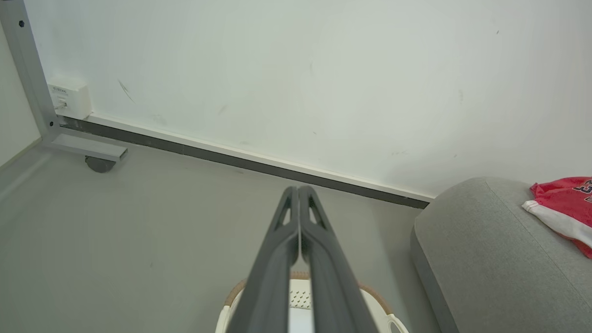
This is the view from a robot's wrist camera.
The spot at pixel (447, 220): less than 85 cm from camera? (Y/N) Y
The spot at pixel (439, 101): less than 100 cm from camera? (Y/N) Y
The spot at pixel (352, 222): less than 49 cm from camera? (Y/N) N
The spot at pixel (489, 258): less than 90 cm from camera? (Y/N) Y
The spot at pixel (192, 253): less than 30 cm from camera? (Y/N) N
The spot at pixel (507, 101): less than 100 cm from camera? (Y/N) Y
